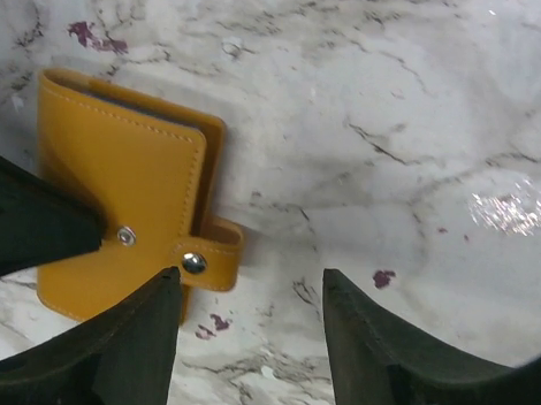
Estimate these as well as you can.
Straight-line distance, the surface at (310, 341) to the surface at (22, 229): 126 mm.
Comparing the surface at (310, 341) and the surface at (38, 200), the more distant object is the surface at (310, 341).
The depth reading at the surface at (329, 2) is 150 mm.
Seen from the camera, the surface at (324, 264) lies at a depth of 185 mm.
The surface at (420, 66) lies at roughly 150 mm from the camera.
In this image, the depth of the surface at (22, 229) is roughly 160 mm.
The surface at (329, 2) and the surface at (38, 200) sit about 121 mm from each other.
